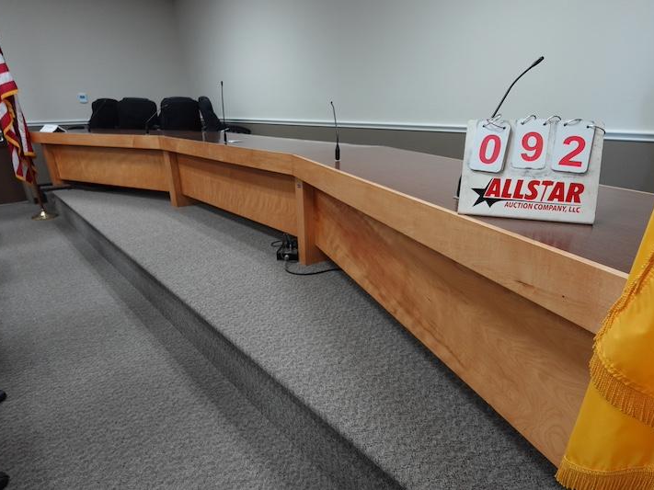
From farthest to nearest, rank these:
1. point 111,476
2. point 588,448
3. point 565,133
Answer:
point 111,476
point 565,133
point 588,448

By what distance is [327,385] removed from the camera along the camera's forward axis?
1059mm

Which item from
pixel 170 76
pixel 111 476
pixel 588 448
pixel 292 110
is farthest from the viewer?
pixel 170 76

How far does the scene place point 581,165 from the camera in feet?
2.13

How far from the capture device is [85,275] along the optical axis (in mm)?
2449

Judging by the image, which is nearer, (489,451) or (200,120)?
(489,451)

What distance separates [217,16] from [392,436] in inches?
217

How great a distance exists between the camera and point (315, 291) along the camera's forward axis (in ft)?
5.22

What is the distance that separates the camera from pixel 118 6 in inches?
194

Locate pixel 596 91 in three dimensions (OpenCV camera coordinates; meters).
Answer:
(1.50, -0.85, 2.01)

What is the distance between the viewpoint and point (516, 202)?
72cm

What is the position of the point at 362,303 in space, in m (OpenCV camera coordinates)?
(0.14, 0.23, 1.48)

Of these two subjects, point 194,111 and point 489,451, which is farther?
point 194,111

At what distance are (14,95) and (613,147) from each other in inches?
181

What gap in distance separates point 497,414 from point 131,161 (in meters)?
3.22

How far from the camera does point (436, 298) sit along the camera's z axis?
99 centimetres

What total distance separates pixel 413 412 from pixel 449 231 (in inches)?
19.2

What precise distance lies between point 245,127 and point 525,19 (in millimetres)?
3644

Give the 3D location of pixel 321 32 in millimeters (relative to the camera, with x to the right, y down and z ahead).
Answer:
(-49, -2047, 3604)

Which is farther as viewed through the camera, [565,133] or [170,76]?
[170,76]

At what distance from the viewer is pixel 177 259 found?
2005 millimetres

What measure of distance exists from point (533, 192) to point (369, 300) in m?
0.90

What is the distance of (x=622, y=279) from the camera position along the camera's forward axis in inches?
19.0
